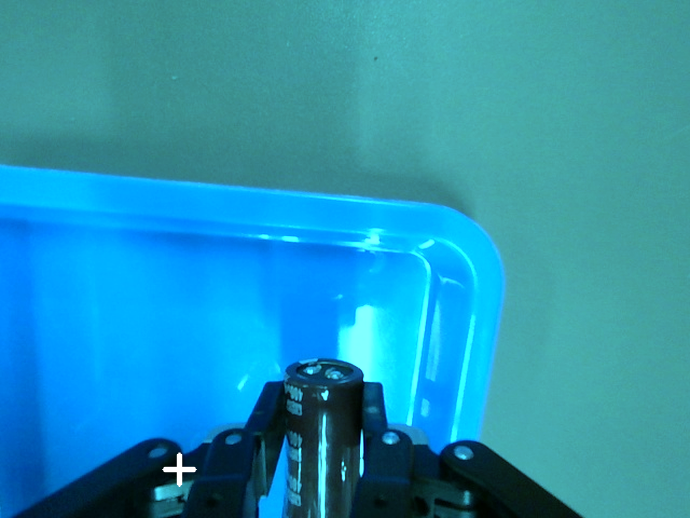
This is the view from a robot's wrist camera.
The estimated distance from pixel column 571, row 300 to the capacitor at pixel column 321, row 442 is 15 cm.
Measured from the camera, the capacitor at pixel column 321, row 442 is 14 cm away.
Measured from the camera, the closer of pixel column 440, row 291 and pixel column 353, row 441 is pixel column 353, row 441.
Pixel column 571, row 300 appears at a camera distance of 21 cm.
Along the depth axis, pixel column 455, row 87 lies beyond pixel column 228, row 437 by 7 cm.
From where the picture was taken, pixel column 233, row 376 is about 21 cm away.
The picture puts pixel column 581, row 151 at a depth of 20 cm.
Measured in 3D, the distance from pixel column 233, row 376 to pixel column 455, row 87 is 18 cm.
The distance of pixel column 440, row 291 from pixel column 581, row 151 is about 10 cm.
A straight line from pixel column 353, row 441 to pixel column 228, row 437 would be 4 cm long.
